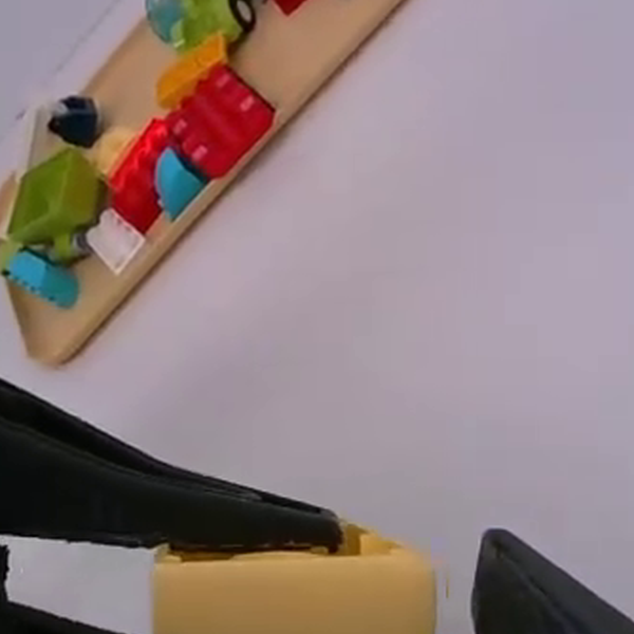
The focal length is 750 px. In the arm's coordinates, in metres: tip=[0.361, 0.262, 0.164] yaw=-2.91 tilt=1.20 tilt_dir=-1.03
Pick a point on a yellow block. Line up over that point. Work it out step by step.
Yellow block: pixel (291, 625)
Where the gripper would land: (241, 575)
Error right in the image ≈ 0.007 m
Error up in the image ≈ -0.008 m
Image right, in the arm's axes = (cos(yaw), sin(yaw)) = (cos(-2.91), sin(-2.91)) = (-0.973, -0.230)
Image up, in the arm's axes = (-sin(yaw), cos(yaw)) = (0.230, -0.973)
Move = error right × image right + error up × image up = 0.007 × (-0.973, -0.230) + (-0.008) × (0.230, -0.973) = (-0.009, 0.006) m
Target = tip + move = (0.361, 0.262) + (-0.009, 0.006) = (0.352, 0.268) m
Distance to move = √((-0.009)² + 0.006²) = 0.011 m
Lined up to begin with (within 0.02 m)? 0.011 < 0.02, so yes
